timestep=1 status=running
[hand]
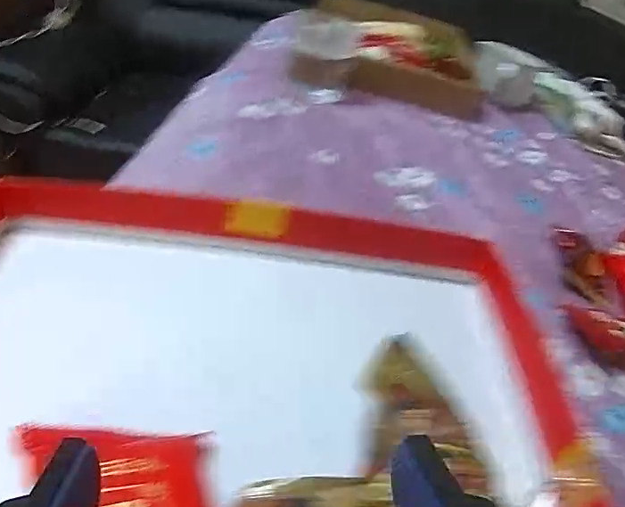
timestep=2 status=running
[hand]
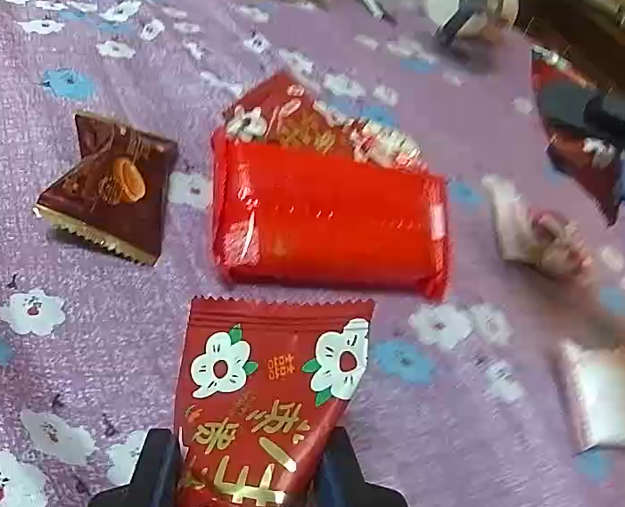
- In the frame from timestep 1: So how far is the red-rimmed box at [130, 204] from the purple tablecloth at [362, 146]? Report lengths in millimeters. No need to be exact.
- approx. 222 mm
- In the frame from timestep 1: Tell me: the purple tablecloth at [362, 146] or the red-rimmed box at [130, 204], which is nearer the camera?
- the red-rimmed box
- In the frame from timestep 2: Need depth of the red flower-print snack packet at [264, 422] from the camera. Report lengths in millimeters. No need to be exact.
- approx. 110 mm
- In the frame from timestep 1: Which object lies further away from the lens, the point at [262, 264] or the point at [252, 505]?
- the point at [262, 264]
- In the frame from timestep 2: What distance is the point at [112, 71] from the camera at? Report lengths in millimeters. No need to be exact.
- approx. 262 mm
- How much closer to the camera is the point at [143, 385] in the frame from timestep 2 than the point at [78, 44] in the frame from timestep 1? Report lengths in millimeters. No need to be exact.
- 1121 mm
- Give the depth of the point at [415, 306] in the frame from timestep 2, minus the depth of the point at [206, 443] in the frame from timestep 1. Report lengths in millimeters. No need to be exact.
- 41 mm
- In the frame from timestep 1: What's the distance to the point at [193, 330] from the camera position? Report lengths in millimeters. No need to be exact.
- approx. 224 mm
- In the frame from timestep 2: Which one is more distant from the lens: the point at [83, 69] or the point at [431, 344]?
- the point at [83, 69]
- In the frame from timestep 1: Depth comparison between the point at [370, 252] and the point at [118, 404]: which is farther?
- the point at [370, 252]
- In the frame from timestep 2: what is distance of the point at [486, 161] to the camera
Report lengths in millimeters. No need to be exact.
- approx. 359 mm
